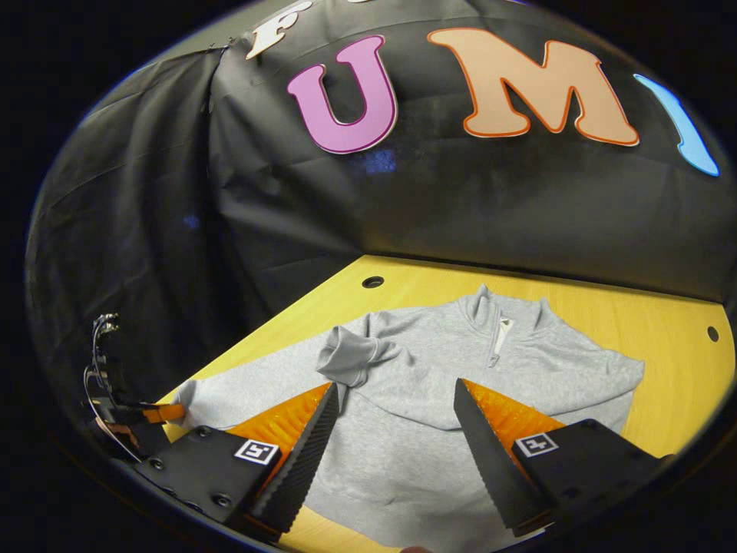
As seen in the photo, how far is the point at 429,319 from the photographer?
422 millimetres

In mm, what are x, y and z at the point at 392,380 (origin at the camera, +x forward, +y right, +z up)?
(307, 30, -160)

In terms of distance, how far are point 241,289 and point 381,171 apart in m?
0.709

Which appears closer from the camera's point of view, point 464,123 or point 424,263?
point 464,123

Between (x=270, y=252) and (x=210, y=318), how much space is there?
385 millimetres

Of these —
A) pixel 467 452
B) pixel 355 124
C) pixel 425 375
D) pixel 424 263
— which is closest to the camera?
pixel 467 452

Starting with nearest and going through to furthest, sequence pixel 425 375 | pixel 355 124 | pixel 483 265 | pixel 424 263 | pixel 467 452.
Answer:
pixel 467 452, pixel 425 375, pixel 355 124, pixel 483 265, pixel 424 263

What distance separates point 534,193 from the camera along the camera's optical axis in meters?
0.361

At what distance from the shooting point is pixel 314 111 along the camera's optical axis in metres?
0.454

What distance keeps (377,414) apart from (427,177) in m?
0.488

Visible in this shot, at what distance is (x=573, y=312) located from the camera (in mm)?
324

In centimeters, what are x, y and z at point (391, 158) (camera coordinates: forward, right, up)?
(47.8, 4.3, 29.0)

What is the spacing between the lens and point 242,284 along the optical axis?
86.1 centimetres

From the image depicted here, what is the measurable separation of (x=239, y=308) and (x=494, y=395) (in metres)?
0.971

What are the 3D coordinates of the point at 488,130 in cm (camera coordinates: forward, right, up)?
(33.6, 21.0, 30.8)

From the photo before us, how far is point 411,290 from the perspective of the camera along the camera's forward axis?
1.792ft

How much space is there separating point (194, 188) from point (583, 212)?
3.494 ft

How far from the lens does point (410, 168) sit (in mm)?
471

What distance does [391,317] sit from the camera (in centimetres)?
45.4

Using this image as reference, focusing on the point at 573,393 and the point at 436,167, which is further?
the point at 436,167

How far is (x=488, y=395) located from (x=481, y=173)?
448 millimetres

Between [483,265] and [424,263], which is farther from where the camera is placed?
[424,263]

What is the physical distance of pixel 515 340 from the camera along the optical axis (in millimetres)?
312
